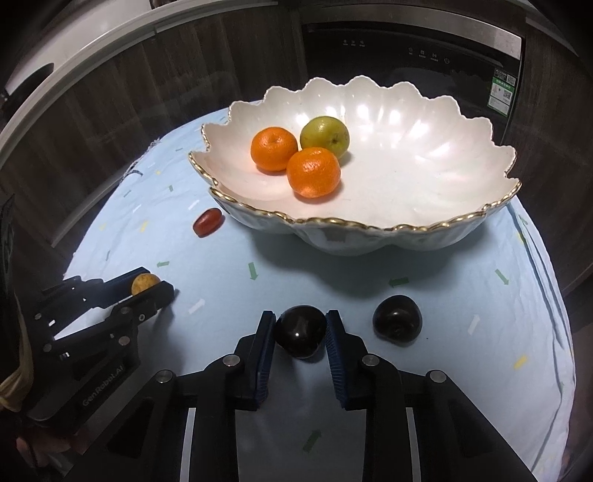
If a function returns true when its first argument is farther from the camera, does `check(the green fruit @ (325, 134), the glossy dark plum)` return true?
yes
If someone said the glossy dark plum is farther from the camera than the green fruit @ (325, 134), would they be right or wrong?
wrong
